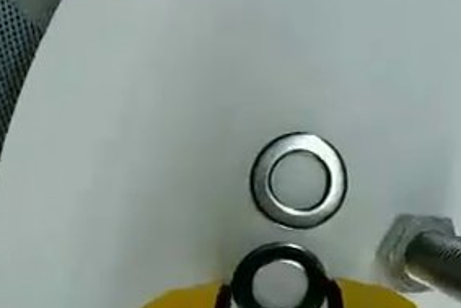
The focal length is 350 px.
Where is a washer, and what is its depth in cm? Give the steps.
Pixel: (313, 145)
Edges: (298, 132), (298, 228)
Apparent span = 228 - 132 = 96 px
Physical span: about 3.7 cm
Depth = focal length * physical span / apparent span = 350 * 3.7 / 96 = 13.5 cm
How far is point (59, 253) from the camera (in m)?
0.126
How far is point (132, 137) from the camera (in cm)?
13.3
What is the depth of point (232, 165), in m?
0.131
